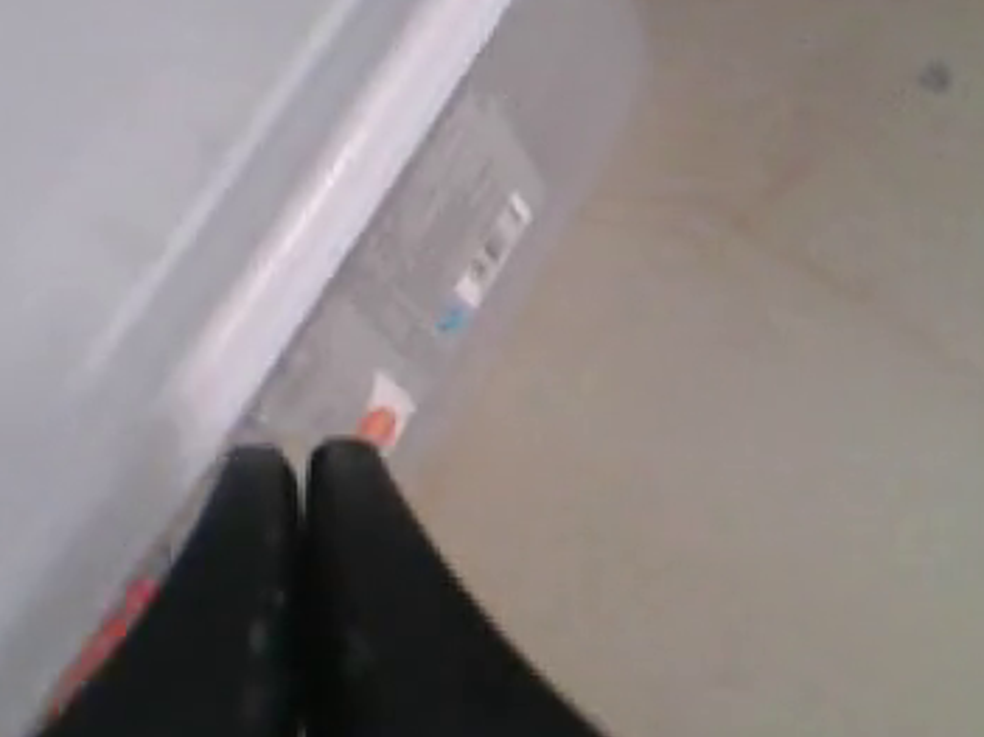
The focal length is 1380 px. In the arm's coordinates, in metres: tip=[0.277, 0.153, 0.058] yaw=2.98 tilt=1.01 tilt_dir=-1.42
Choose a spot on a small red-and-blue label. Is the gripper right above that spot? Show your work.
Small red-and-blue label: pixel (475, 248)
Going straight down, the gripper lands at: (357, 582)
Gap right in the picture ≈ 0.003 m
Gap up in the picture ≈ 0.053 m
Picture right, in the arm's axes = (cos(yaw), sin(yaw)) = (cos(2.98), sin(2.98)) = (-0.987, 0.161)
Picture up, in the arm's axes = (-sin(yaw), cos(yaw)) = (-0.161, -0.987)
Move = gap right × picture right + gap up × picture up = 0.003 × (-0.987, 0.161) + 0.053 × (-0.161, -0.987) = (-0.011, -0.052) m
Goal = tip + move = (0.277, 0.153) + (-0.011, -0.052) = (0.266, 0.101) m
Distance to move = √((-0.011)² + (-0.052)²) = 0.053 m
Lined up (within 0.02 m)? 0.053 ≥ 0.02, so no
